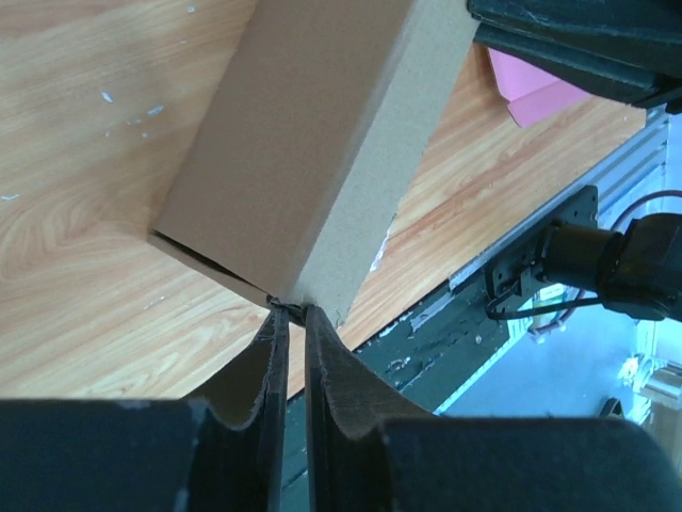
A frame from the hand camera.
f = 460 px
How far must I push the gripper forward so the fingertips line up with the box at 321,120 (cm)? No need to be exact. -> Along where the gripper points, the separation between its tips and the box at 321,120 is 7 cm.
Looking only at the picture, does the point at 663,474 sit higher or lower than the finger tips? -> The point at 663,474 is lower in the picture.
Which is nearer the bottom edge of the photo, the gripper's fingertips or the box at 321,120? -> The gripper's fingertips are closer to the bottom edge than the box at 321,120.
